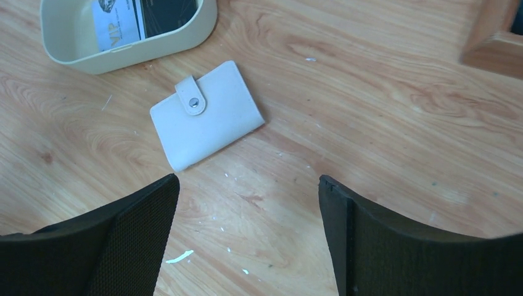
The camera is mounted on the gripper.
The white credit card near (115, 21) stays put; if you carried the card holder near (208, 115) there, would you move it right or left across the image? Left
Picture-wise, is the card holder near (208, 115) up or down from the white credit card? Down
